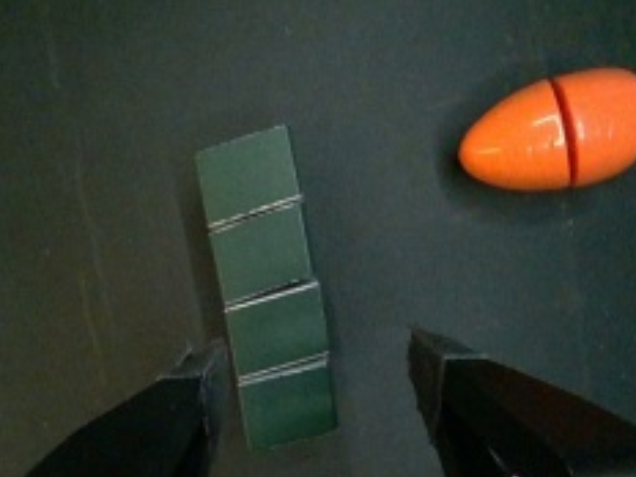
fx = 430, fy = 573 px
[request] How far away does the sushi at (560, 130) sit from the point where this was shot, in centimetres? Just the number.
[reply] 17.6
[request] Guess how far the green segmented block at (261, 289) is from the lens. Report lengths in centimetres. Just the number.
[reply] 16.5
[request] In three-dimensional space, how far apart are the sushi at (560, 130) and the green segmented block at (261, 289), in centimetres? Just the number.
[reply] 13.2
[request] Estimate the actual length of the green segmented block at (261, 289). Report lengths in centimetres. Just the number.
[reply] 3.4
